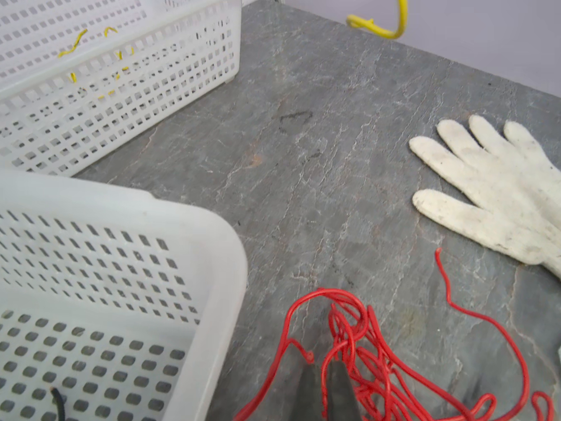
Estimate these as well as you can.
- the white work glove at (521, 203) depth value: 23 cm
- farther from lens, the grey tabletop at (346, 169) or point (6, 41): point (6, 41)
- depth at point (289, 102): 37 cm
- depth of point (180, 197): 30 cm
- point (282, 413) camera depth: 18 cm
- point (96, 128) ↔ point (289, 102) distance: 21 cm
